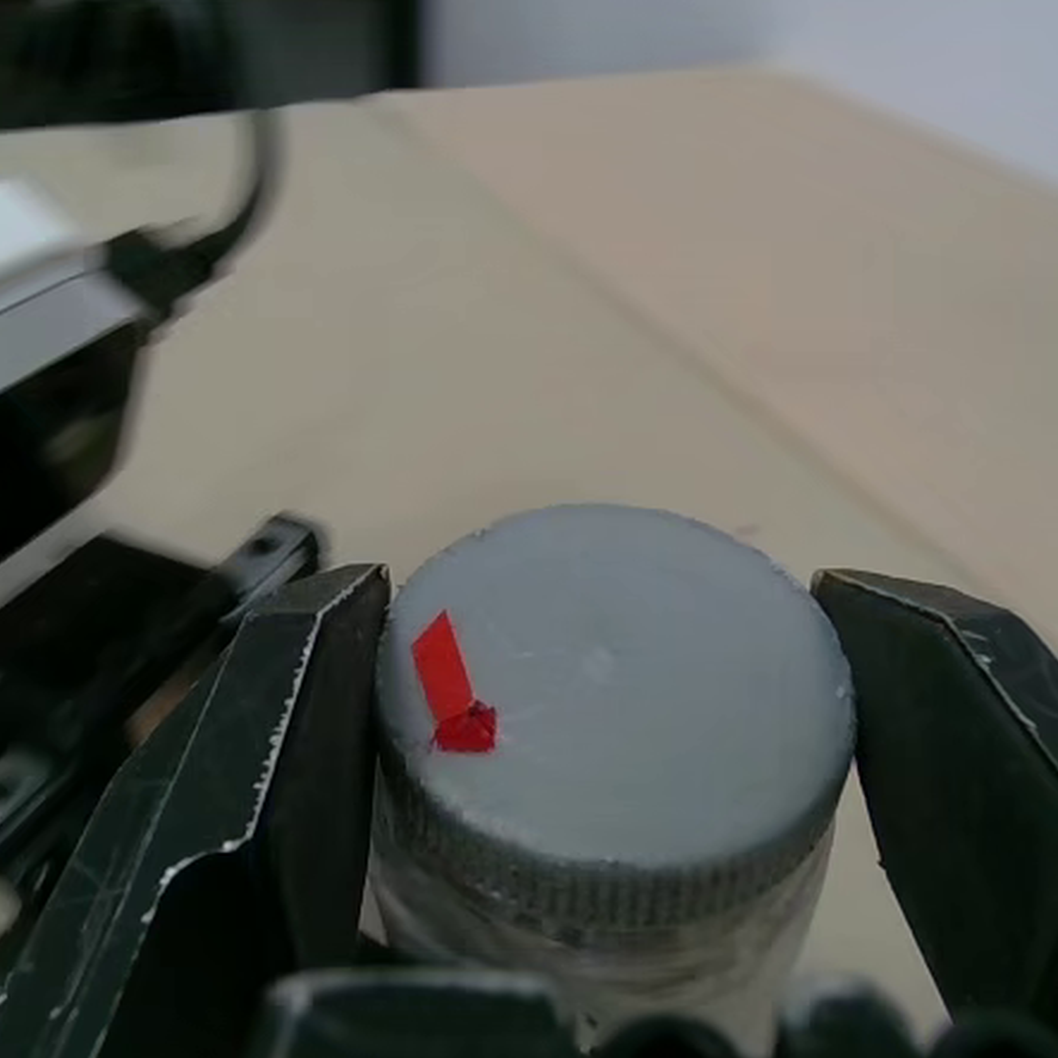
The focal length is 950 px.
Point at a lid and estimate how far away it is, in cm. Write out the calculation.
Pixel: (617, 698)
Edges: (380, 715), (851, 715)
Span in the image = 851 - 380 = 471 px
Actual span ≈ 4.3 cm
Distance from the camera = focal length · actual span / span in the image = 950 · 4.3 / 471 = 8.7 cm
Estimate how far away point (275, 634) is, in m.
0.08
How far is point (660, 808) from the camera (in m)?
0.08
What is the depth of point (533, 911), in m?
0.08
